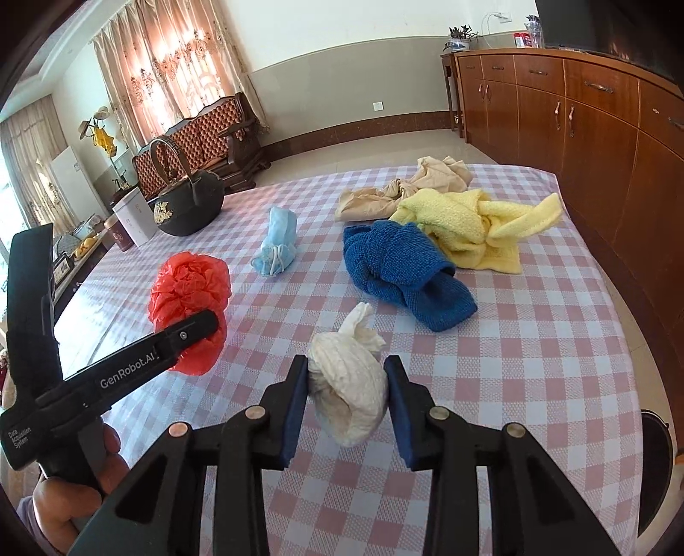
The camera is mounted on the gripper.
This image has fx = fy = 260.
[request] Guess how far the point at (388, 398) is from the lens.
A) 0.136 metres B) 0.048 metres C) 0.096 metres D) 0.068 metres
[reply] C
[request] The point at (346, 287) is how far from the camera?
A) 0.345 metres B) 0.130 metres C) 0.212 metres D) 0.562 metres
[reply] C
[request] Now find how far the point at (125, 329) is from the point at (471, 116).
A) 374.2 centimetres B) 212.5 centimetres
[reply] B
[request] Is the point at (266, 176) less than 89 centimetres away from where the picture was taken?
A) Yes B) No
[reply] B
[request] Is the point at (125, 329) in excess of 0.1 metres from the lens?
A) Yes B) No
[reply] A
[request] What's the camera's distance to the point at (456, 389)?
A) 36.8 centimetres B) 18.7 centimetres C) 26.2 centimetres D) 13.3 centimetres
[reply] D
